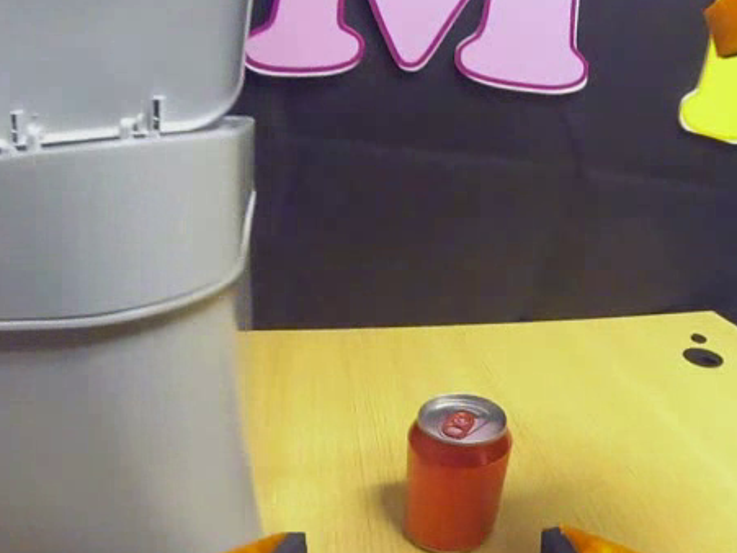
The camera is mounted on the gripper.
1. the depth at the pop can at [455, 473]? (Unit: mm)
284 mm.
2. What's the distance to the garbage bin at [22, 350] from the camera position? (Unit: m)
0.119 m.
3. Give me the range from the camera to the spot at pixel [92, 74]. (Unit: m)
0.258 m.
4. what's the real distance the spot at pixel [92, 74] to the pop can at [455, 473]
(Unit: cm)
34.4 cm.
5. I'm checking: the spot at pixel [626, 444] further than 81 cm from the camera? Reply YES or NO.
NO.
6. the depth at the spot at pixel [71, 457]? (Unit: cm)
13.6 cm.
